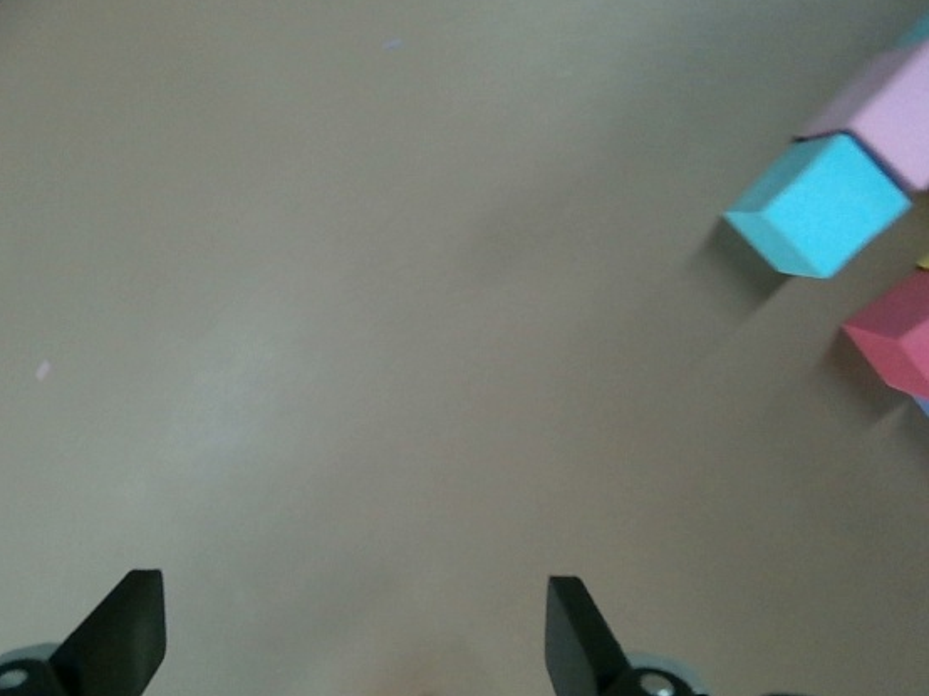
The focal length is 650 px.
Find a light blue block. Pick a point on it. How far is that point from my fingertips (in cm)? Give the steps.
Where the fingertips would meet: at (356, 610), depth ≈ 16.4 cm
Light blue block: at (822, 202), depth ≈ 37.8 cm
Ahead = object depth − fingertip depth = 37.8 − 16.4 = 21.4 cm
Right of the fingertips ≈ 26.0 cm
Down from the fingertips ≈ -15.8 cm
Straight-line distance = √(ahead² + right² + down²) = √(21.4² + 26.0² + (-15.8)²) = 37.2 cm
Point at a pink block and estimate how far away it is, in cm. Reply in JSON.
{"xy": [882, 106], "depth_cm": 36.7}
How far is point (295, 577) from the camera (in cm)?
52.7
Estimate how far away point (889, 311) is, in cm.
42.2
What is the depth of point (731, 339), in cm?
45.8
